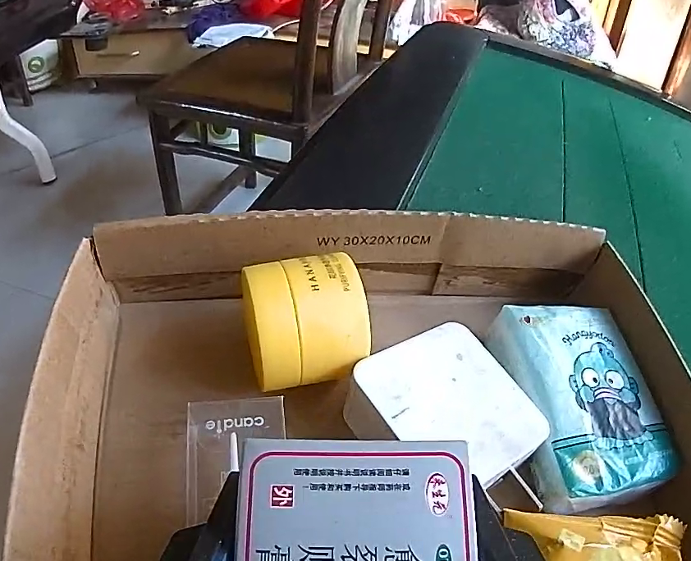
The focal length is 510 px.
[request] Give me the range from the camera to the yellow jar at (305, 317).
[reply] Approximately 13.9 centimetres
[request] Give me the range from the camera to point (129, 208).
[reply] Approximately 150.3 centimetres
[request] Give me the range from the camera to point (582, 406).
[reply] Approximately 14.5 centimetres
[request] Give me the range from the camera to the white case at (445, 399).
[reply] Approximately 13.8 centimetres
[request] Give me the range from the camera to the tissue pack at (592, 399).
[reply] Approximately 14.7 centimetres
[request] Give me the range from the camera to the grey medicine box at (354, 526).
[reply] Approximately 8.2 centimetres
